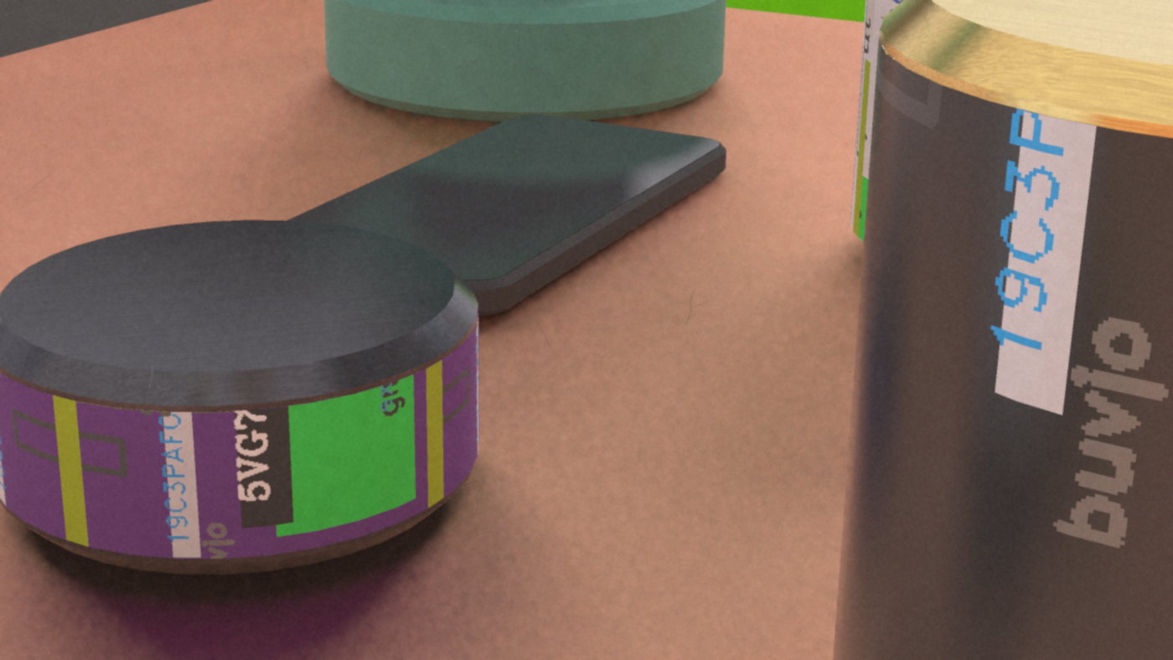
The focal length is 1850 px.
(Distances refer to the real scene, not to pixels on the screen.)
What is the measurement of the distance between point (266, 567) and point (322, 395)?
0.03 meters

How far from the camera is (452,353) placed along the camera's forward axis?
12.03 inches

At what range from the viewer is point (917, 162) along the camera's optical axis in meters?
0.17

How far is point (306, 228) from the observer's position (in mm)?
351

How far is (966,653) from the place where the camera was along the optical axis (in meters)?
0.18

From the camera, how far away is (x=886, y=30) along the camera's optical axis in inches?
7.14

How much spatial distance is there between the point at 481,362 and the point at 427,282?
0.06m

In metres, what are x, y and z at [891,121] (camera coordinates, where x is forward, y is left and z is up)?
(0.177, -0.029, 0.020)

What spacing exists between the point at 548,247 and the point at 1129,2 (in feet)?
0.84

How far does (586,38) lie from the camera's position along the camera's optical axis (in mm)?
556

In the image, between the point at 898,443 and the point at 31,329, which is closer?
the point at 898,443

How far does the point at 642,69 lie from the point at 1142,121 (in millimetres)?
423

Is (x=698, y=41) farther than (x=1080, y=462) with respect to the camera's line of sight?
Yes

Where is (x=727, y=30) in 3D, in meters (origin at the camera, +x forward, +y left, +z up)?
(0.698, -0.053, 0.113)

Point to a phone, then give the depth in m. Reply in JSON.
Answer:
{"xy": [528, 198], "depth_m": 0.463}

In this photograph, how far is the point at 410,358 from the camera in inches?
11.71

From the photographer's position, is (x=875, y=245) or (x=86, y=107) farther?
(x=86, y=107)

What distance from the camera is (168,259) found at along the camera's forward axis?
333mm
